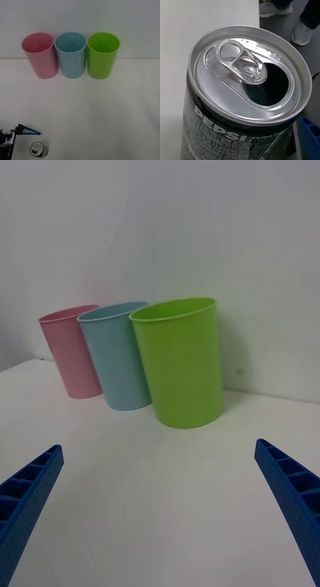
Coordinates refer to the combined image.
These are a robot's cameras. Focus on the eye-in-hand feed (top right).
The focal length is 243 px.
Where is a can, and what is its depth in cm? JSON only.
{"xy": [245, 106], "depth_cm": 9.2}
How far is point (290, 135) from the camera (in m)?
0.524
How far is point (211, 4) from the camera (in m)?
0.301
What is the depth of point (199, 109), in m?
0.095
